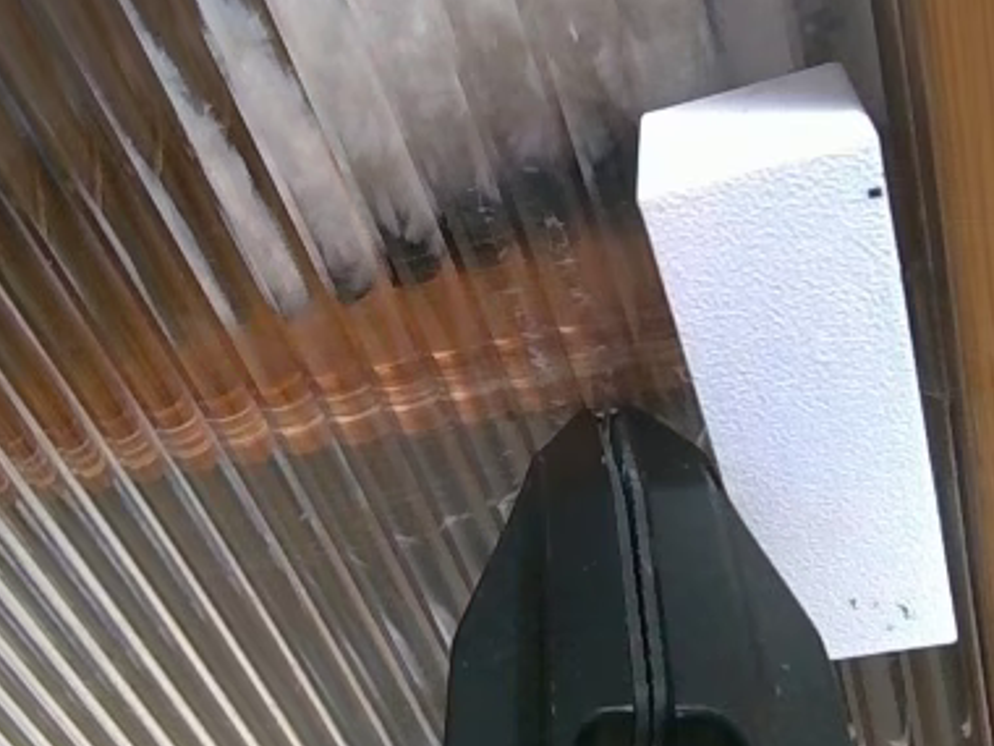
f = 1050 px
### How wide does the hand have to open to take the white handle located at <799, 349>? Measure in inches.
0.7 inches

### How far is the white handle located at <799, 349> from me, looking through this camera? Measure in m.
0.086 metres

